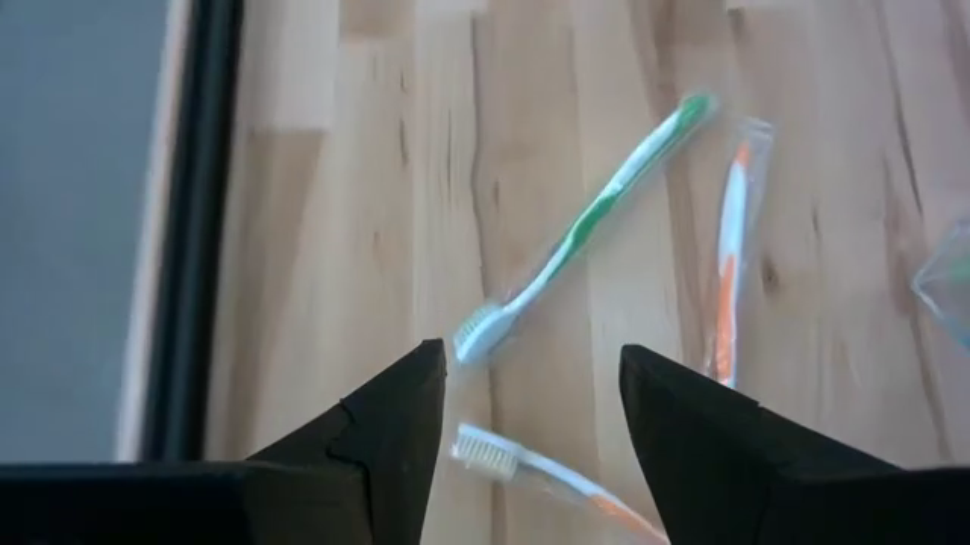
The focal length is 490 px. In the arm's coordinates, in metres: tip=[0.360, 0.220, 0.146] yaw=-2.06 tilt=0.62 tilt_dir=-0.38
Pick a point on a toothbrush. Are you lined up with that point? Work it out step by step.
Toothbrush: at (490, 323)
Where the gripper would land if it went straight down: (534, 390)
Error right in the image ~ -0.020 m
Error up in the image ~ 0.031 m
Image right, in the arm's axes = (cos(yaw), sin(yaw)) = (cos(-2.06), sin(-2.06)) = (-0.470, -0.883)
Image up, in the arm's axes = (-sin(yaw), cos(yaw)) = (0.883, -0.470)
Move = error right * image right + error up * image up = -0.020 * (-0.470, -0.883) + 0.031 * (0.883, -0.470) = (0.037, 0.003) m
Target = tip + move = (0.360, 0.220) + (0.037, 0.003) = (0.397, 0.223) m
Distance to move = sqrt(0.037**2 + 0.003**2) = 0.037 m
Lined up (within 0.02 m)? 0.037 >= 0.02, so no
